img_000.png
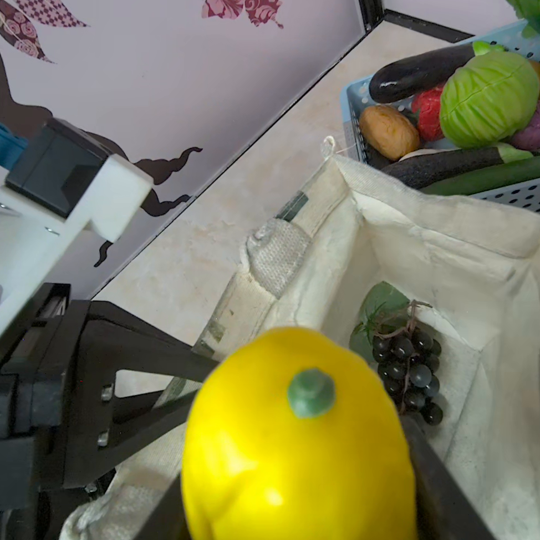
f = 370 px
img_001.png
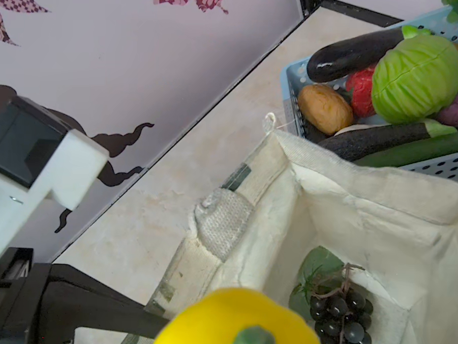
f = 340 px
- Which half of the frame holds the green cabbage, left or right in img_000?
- Right
